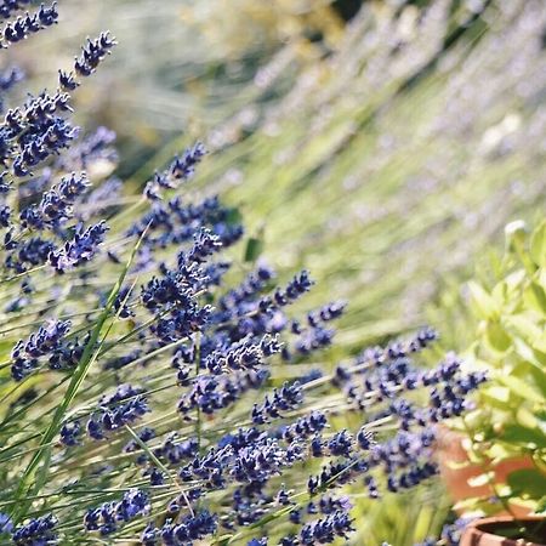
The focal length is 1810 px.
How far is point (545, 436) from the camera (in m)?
1.28
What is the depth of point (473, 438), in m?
1.35
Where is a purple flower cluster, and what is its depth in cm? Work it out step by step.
Pixel: (117, 512)
Edge pixels: (85, 527), (148, 498)
Apparent size = √((148 - 85)² + (527 - 498)²) = 69 px
Real size ≈ 4.2 cm
Depth = focal length · real size / apparent size = 1810 · 4.2 / 69 = 110.2 cm
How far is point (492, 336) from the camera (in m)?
1.38
